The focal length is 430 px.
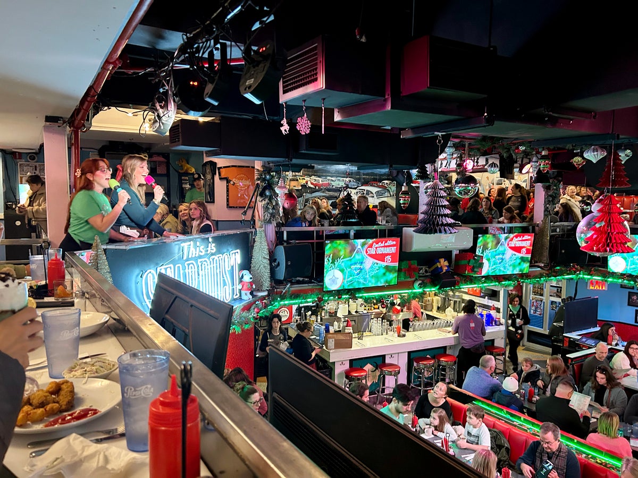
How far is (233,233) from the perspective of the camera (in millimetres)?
5617

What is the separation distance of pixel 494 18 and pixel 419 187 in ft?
18.5

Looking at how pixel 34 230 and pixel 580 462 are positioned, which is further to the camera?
pixel 34 230

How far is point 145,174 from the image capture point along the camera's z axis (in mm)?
4203

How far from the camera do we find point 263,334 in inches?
298

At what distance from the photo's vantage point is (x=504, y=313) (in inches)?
417

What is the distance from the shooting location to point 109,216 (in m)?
3.29

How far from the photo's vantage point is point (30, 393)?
1089 mm

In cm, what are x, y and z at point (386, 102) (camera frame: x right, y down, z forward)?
(47, -96, 302)

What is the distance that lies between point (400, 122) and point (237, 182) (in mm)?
5850

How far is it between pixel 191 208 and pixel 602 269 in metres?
9.34

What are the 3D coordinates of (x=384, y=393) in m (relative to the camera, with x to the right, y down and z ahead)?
(1.21, 2.88, 8.04)

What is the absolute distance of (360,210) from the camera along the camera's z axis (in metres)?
8.05

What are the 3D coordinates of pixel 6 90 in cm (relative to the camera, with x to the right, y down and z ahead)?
(-266, -126, 366)

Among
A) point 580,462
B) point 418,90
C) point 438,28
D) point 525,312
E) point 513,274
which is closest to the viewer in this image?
point 418,90

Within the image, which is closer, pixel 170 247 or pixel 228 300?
pixel 170 247

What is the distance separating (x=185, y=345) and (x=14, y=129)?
600 cm

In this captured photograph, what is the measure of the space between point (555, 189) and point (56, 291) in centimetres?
972

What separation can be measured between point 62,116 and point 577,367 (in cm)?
973

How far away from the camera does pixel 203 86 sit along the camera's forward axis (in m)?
3.97

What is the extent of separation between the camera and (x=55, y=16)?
217cm

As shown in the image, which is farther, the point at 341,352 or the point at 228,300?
the point at 341,352

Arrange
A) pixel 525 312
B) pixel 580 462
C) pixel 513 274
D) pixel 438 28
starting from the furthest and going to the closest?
1. pixel 525 312
2. pixel 513 274
3. pixel 580 462
4. pixel 438 28
